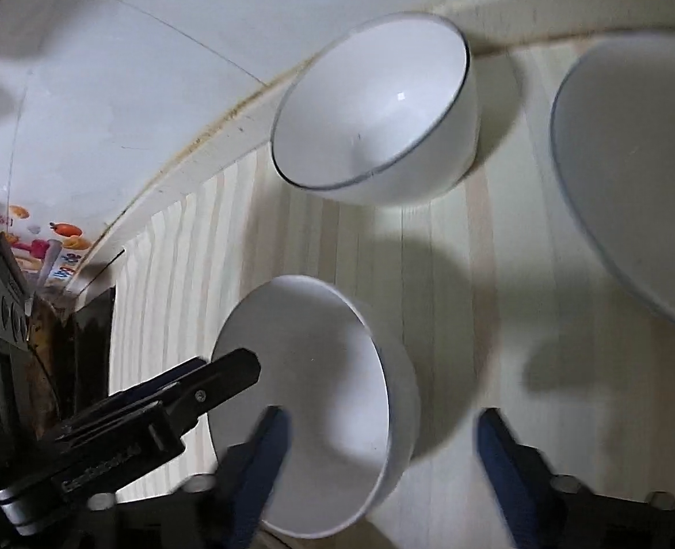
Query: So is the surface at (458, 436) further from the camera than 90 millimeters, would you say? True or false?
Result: true
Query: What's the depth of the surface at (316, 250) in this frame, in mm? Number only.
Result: 229
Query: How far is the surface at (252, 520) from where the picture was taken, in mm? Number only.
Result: 73
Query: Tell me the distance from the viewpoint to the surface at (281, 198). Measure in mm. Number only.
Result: 266
